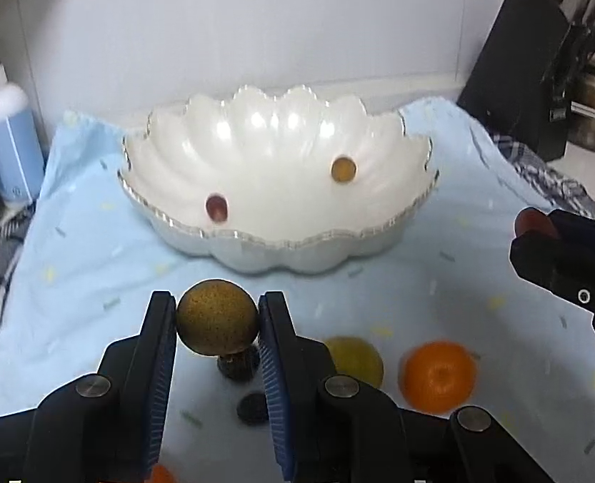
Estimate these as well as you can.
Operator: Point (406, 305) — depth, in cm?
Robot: around 32.9 centimeters
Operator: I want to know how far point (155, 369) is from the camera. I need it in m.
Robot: around 0.084 meters
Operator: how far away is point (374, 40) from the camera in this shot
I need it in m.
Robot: around 0.530 meters
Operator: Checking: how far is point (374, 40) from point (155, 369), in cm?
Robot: around 54.8 centimeters
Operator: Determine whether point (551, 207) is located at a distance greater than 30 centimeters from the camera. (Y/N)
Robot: Y
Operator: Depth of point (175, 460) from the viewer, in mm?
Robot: around 223 millimeters
